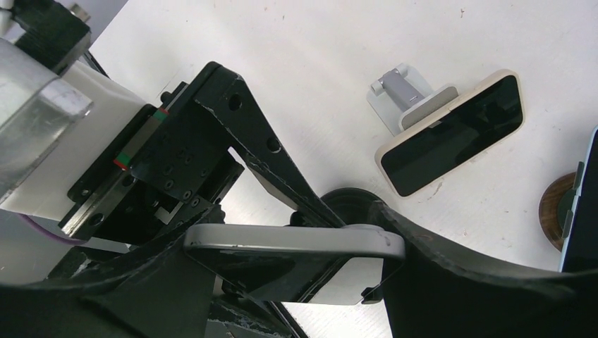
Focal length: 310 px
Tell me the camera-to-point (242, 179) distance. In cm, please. 42.3
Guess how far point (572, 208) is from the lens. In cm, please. 25.4
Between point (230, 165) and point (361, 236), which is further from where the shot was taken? point (230, 165)
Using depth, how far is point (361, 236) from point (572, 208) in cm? 26.3
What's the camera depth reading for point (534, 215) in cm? 31.0
